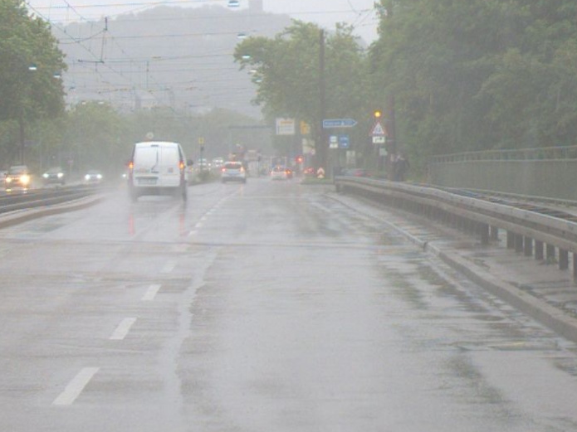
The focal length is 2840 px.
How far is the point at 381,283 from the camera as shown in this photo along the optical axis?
27.8m

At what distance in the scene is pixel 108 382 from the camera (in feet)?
60.3

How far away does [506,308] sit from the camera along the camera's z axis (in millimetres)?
27767

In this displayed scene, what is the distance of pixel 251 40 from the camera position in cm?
2768

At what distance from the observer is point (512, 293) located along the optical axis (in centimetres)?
2771

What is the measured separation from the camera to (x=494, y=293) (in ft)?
90.9

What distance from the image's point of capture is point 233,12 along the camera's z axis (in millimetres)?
27739

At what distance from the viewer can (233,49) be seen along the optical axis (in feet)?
91.0

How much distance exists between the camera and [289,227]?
27.9 meters
